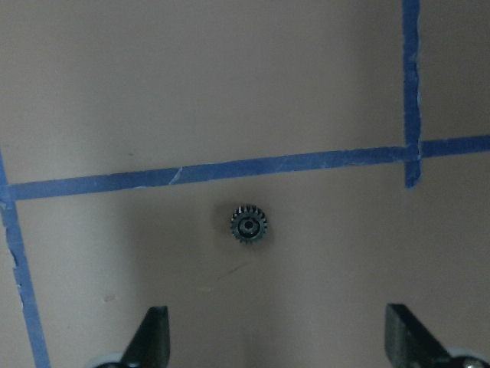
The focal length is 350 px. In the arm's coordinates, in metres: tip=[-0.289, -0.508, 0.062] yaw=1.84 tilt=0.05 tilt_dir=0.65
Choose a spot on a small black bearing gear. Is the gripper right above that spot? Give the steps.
Small black bearing gear: pixel (248, 225)
Where the gripper would land: (266, 263)
Offset right in the image ~ -0.011 m
Offset up in the image ~ 0.026 m
Image right, in the arm's axes = (cos(yaw), sin(yaw)) = (cos(1.84), sin(1.84)) = (-0.266, 0.964)
Image up, in the arm's axes = (-sin(yaw), cos(yaw)) = (-0.964, -0.266)
Move = offset right * image right + offset up * image up = -0.011 * (-0.266, 0.964) + 0.026 * (-0.964, -0.266) = (-0.022, -0.018) m
New position = tip + move = (-0.289, -0.508) + (-0.022, -0.018) = (-0.311, -0.526) m
Distance to move = sqrt((-0.022)**2 + (-0.018)**2) = 0.028 m
Lined up (within 0.02 m)? 0.028 >= 0.02, so no
